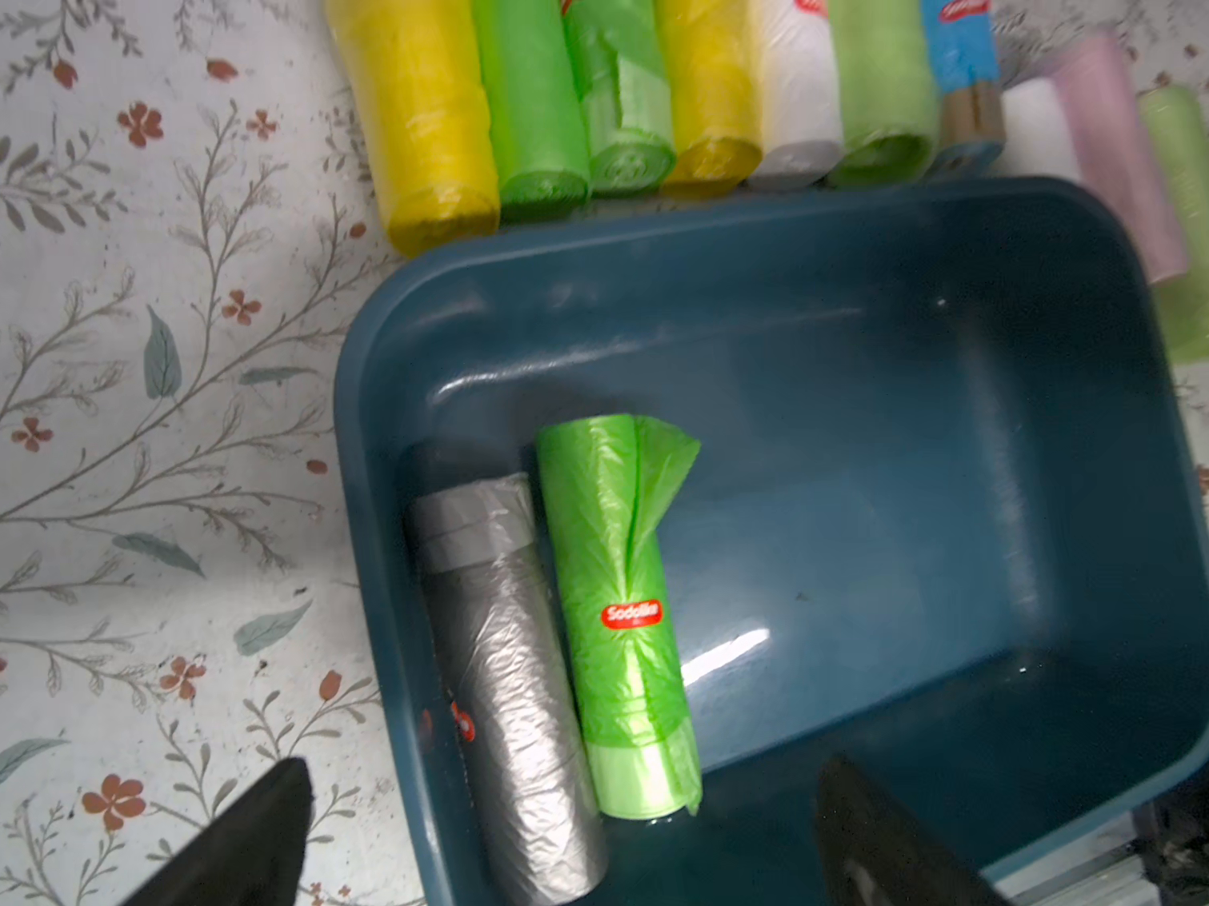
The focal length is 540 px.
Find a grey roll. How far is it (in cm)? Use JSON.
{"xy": [476, 531], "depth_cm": 19.4}
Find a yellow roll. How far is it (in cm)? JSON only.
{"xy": [407, 45], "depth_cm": 20.0}
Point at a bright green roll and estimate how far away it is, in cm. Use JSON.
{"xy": [887, 85], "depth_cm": 25.1}
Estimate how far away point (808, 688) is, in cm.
26.5
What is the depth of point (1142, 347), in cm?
24.3
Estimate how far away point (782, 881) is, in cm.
20.6
